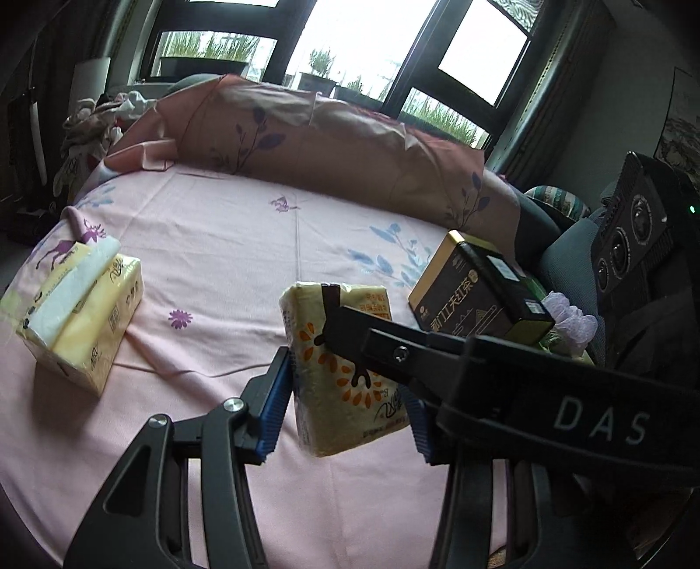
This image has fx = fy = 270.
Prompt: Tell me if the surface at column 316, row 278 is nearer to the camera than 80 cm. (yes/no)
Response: yes

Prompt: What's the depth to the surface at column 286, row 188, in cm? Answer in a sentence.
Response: The surface at column 286, row 188 is at a depth of 49.9 cm.

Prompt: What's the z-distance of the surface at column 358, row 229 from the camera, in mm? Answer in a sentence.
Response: From where the picture was taken, the surface at column 358, row 229 is about 481 mm away.

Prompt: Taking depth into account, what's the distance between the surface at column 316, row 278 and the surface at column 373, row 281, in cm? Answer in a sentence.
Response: The real-world distance between the surface at column 316, row 278 and the surface at column 373, row 281 is approximately 8.5 cm.

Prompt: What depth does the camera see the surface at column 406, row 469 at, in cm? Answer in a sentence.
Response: The surface at column 406, row 469 appears at a camera distance of 18.8 cm.

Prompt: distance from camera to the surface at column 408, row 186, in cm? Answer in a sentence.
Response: The z-distance from the camera to the surface at column 408, row 186 is 62.8 cm.

